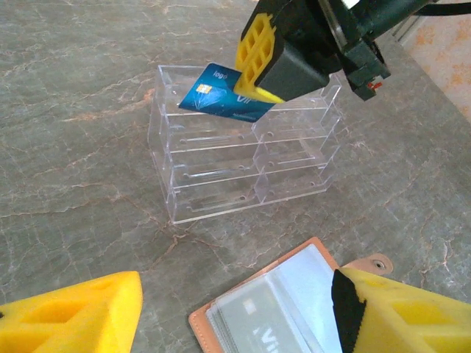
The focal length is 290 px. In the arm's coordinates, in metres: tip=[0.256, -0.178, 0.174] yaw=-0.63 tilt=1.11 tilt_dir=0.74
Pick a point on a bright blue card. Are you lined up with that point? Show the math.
Bright blue card: pixel (219, 92)
Going straight down, the gripper lands at: (161, 339)
Error right in the picture ≈ 0.008 m
Error up in the picture ≈ 0.164 m
Picture right, in the arm's axes = (cos(yaw), sin(yaw)) = (cos(-0.63), sin(-0.63)) = (0.808, -0.589)
Picture up, in the arm's axes = (-sin(yaw), cos(yaw)) = (0.589, 0.808)
Move = error right × picture right + error up × picture up = 0.008 × (0.808, -0.589) + 0.164 × (0.589, 0.808) = (0.103, 0.128) m
New position = tip + move = (0.256, -0.178) + (0.103, 0.128) = (0.359, -0.050) m
Length of the move = √(0.103² + 0.128²) = 0.164 m
Lined up (within 0.02 m)? 0.164 ≥ 0.02, so no
